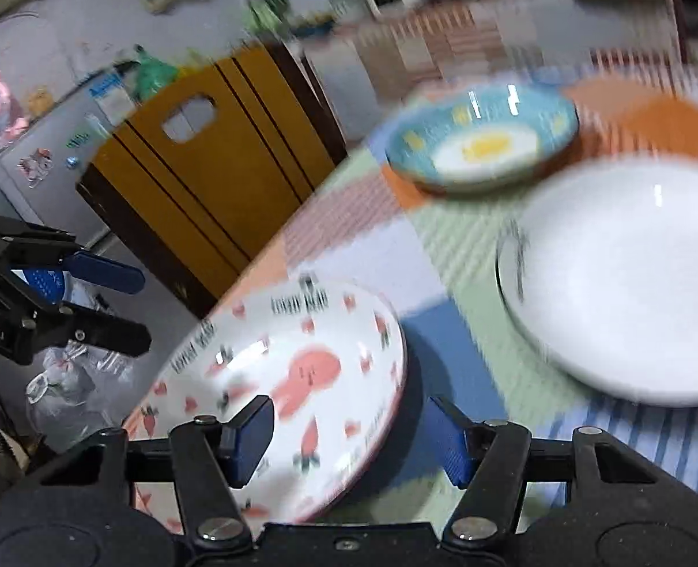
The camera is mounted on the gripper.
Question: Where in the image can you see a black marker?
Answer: I don't see any black marker in this image.

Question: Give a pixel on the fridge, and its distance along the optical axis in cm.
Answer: column 41, row 128, 95.5 centimeters

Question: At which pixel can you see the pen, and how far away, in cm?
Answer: I can't answer that: there isn't a pen in the photo.

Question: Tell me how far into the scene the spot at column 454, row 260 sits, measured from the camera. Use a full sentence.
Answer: The z-distance from the camera to the spot at column 454, row 260 is 32.6 centimeters.

